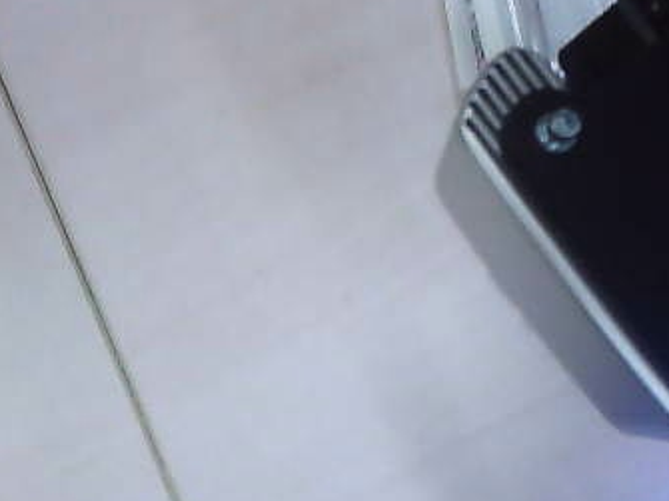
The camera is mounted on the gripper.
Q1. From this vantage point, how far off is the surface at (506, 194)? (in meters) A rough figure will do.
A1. It's roughly 0.15 m from the lens.

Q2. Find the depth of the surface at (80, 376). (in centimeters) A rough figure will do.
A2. It's roughly 30 cm from the lens.

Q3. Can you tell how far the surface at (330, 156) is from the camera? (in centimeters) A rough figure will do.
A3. Roughly 30 cm from the viewpoint.

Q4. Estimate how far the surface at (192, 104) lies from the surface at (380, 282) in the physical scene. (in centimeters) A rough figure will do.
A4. The distance is about 9 cm.

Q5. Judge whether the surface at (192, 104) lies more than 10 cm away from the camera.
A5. Yes

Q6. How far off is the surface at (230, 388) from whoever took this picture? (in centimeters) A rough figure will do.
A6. Roughly 29 cm from the viewpoint.

